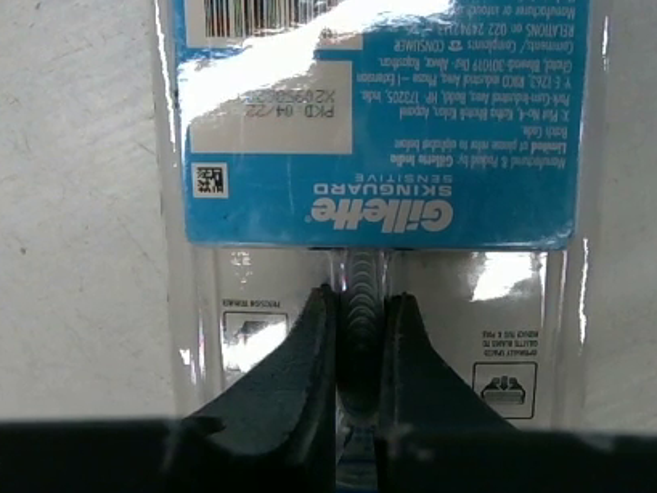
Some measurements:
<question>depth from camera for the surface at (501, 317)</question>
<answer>Roughly 150 mm.</answer>
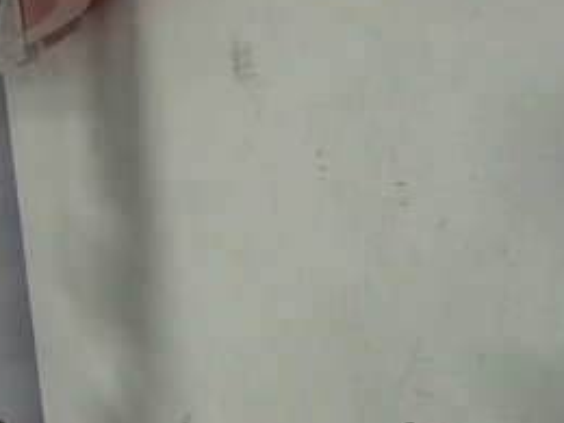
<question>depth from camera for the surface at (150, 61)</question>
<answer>Roughly 363 mm.</answer>
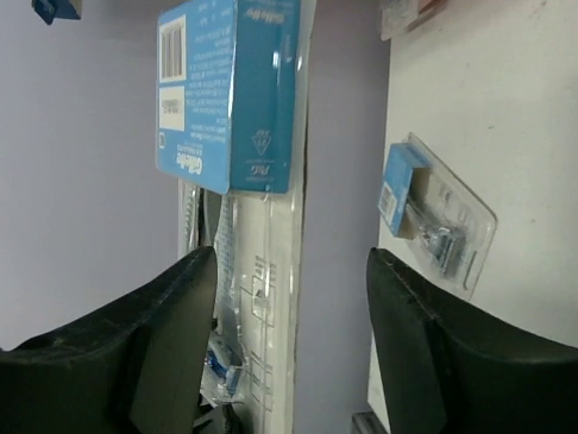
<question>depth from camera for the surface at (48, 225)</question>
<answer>Roughly 578 mm.</answer>
